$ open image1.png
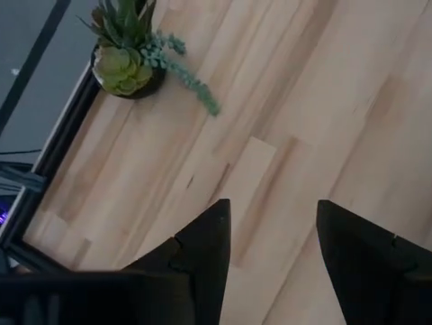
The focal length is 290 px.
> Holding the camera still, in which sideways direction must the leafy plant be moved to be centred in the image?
right
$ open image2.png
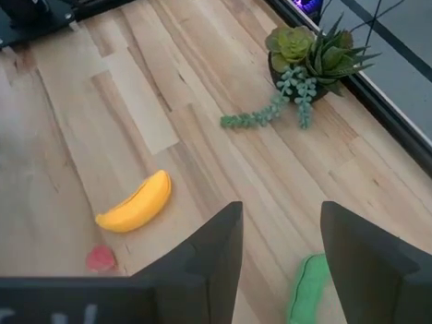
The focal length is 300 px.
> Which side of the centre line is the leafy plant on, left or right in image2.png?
right
